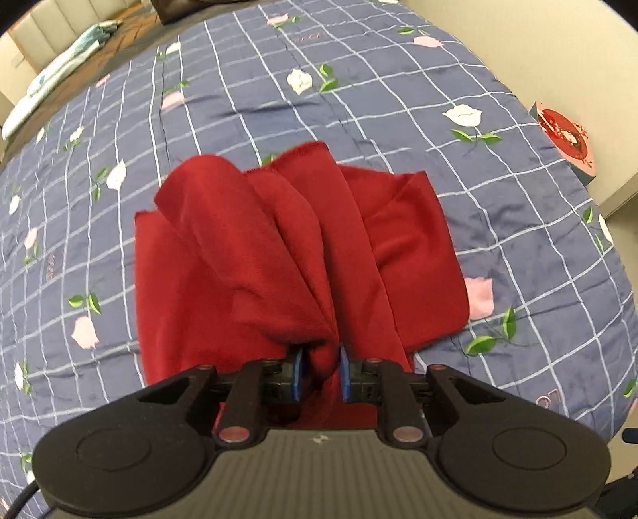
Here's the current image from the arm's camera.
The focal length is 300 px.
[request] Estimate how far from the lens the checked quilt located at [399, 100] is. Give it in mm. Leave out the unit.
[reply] 295
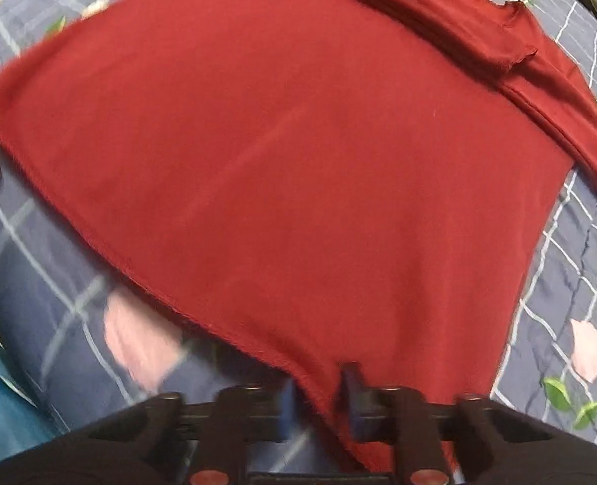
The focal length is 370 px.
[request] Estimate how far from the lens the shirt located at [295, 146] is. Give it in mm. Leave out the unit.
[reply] 206
